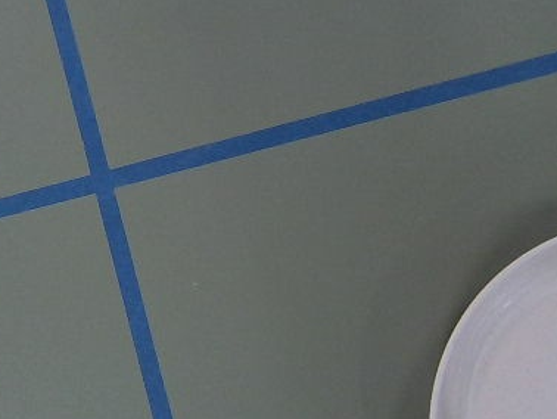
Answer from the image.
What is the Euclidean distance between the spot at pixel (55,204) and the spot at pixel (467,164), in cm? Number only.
21.5
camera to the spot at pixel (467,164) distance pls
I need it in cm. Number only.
36.2
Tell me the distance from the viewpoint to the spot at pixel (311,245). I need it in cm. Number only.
35.8
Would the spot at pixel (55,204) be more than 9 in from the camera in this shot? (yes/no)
Yes
